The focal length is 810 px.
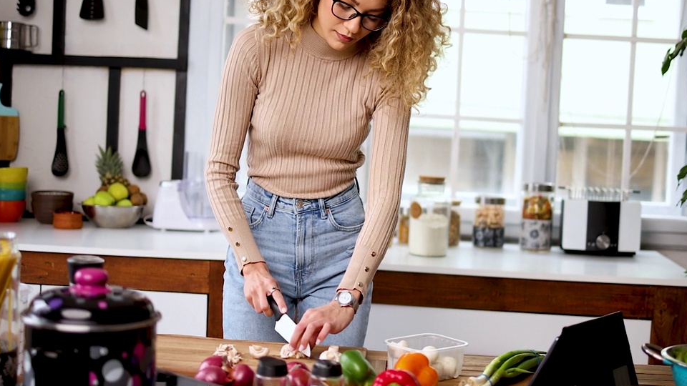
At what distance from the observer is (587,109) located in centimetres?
337

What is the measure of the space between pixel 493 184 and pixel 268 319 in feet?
5.77

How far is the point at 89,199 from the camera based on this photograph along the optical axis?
3.26m

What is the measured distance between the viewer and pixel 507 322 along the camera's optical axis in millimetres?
2742

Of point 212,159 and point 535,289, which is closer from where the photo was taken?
point 212,159

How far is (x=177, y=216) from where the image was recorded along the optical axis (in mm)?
3243

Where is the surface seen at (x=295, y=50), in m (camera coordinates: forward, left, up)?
(2.02, 0.12, 0.35)

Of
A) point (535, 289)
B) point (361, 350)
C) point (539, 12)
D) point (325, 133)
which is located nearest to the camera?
point (361, 350)

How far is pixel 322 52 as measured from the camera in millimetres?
2024

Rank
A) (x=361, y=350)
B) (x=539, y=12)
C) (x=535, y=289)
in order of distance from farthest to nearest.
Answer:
(x=539, y=12) > (x=535, y=289) > (x=361, y=350)

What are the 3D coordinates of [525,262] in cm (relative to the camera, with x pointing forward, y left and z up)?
(288, -65, -25)

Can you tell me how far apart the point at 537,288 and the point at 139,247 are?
4.42ft

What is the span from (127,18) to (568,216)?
1972 millimetres

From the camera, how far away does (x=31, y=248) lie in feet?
9.18

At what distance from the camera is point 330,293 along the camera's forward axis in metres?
2.00

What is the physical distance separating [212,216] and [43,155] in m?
0.81

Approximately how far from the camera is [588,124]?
3362mm

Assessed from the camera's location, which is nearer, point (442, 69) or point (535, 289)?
point (535, 289)

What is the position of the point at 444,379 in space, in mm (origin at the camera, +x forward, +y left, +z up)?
(1561, -195, -358)

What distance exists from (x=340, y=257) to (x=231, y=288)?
276mm

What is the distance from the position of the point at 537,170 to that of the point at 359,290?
1.71m

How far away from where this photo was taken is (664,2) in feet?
10.8

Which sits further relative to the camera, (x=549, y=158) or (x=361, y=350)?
(x=549, y=158)
